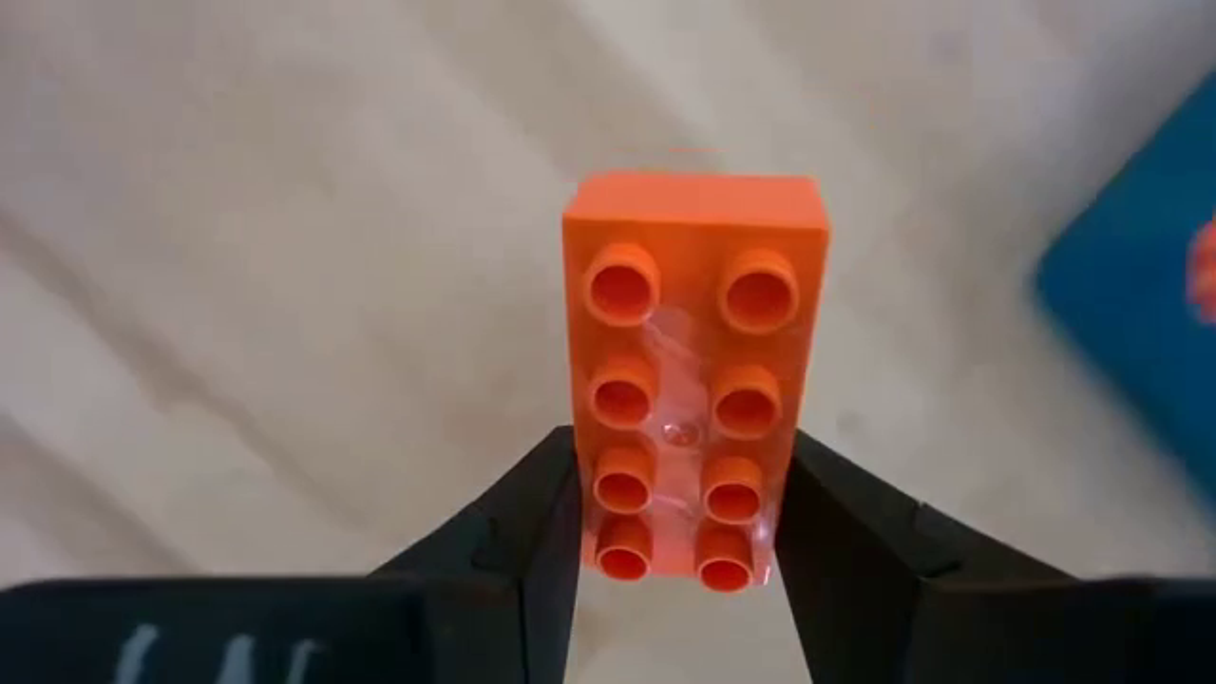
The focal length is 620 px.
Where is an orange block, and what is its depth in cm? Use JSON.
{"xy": [694, 249], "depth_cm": 7.2}
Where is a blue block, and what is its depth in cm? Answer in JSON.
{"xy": [1112, 268], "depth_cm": 20.7}
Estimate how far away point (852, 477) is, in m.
0.08
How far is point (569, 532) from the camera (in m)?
0.08
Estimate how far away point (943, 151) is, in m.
0.24
